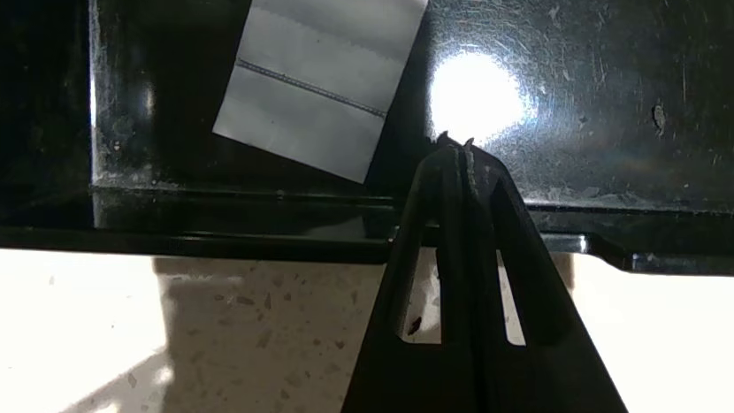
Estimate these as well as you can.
Tell me how far into the scene the point at x=531, y=33 sits, measured from the camera. Measure in cm. No need to be exact. Say it as you would aloud. Fifteen centimetres.
How far does the point at x=615, y=156 lie from the point of view of this shot in cm? No need to be exact. Say it as you would aloud. Fifteen centimetres.
What is the distance between the camera and the point at x=647, y=385 in cm? No need to be exact. Say it as you would aloud. Sixteen centimetres.
How far from the camera would you say the point at x=555, y=171 is in cm? No need to be exact. Say it as you would aloud. Sixteen centimetres.
